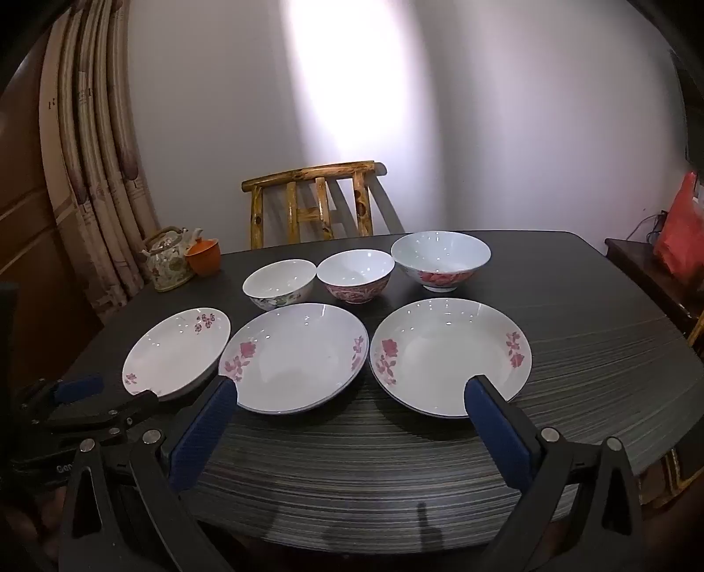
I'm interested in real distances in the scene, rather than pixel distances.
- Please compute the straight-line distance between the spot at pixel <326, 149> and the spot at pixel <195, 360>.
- 65.8 centimetres
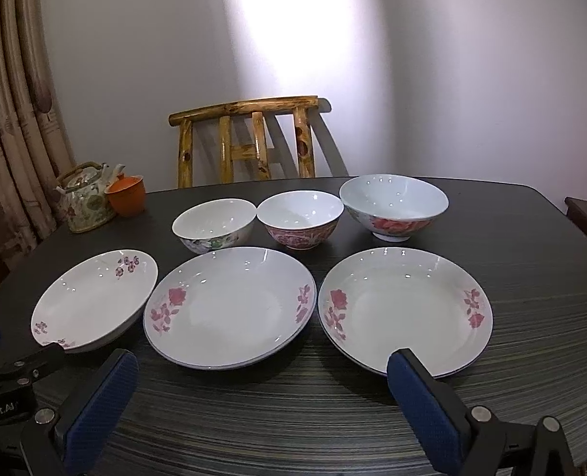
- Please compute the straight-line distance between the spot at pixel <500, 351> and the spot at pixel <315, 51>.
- 73.6 centimetres
